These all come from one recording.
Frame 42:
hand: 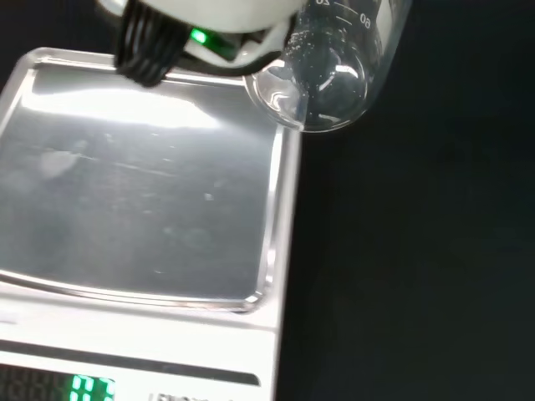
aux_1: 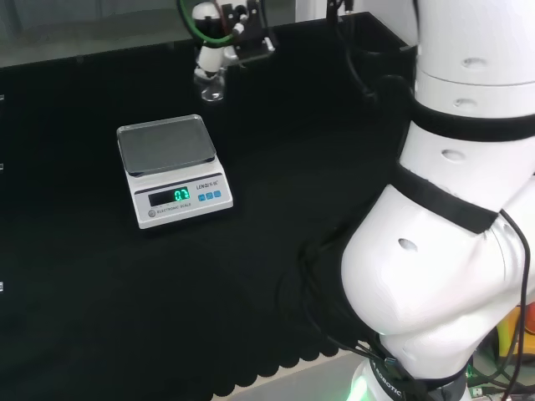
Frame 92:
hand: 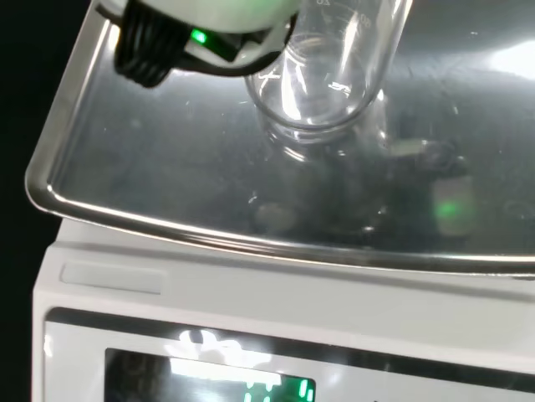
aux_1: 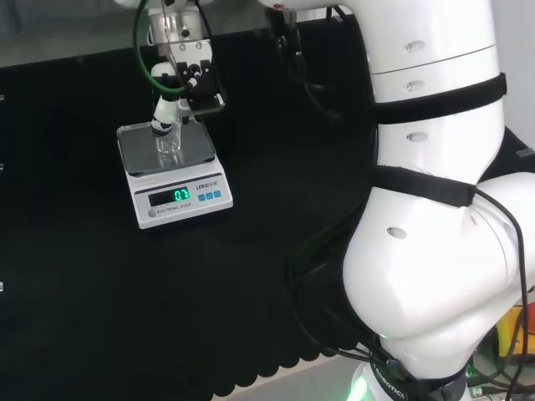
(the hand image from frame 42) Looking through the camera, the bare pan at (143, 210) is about 12 inches away.
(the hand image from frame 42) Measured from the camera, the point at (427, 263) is 12 inches away.
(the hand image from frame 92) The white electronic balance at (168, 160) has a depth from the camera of 7 inches.
